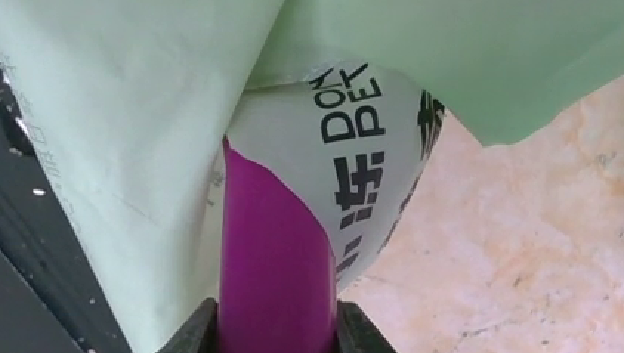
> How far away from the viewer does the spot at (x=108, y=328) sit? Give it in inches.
15.5 in.
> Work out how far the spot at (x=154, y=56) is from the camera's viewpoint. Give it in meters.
0.144 m.
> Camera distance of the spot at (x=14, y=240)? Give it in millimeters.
355 mm.
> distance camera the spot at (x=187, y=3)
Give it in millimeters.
141 mm.
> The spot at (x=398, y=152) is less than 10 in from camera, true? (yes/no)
Yes.
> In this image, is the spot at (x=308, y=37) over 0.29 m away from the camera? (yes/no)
No.
